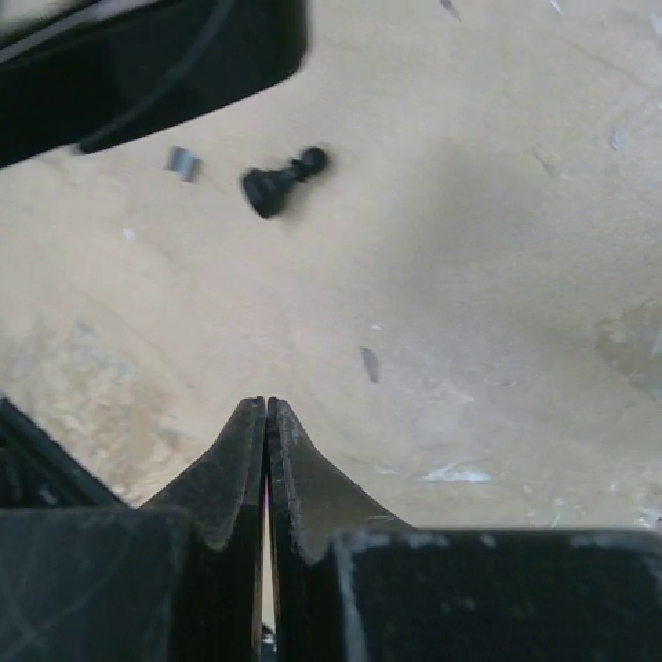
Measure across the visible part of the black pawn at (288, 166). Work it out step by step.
Actual size ≈ 3.0 cm
Edges: (251, 203), (309, 147)
Size in the image = sqrt((309 - 251)^2 + (203 - 147)^2) = 81 px
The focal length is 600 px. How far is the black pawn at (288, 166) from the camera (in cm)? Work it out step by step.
Depth = focal length * actual size / size in the image = 600 * 3.0 / 81 = 22.2 cm
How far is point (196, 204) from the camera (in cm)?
27.3
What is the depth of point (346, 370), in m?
0.235
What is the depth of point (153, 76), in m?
0.130
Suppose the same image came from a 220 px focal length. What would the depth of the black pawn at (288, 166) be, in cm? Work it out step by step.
Depth = focal length * actual size / size in the image = 220 * 3.0 / 81 = 8.1 cm
